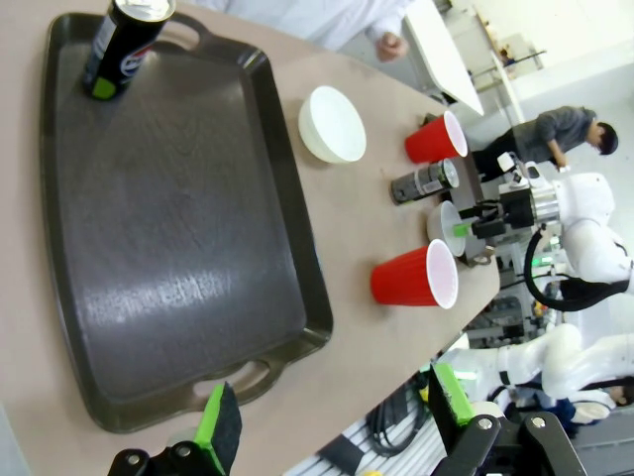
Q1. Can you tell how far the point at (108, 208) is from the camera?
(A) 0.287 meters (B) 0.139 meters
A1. A

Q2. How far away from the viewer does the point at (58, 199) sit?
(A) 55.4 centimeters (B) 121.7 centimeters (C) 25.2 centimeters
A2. C

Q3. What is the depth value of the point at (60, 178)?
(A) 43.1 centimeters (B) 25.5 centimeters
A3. B

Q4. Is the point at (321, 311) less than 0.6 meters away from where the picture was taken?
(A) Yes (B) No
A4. A

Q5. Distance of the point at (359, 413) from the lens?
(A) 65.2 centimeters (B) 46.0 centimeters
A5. B

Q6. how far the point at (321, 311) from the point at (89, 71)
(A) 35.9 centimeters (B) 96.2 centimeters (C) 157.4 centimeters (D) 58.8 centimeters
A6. A

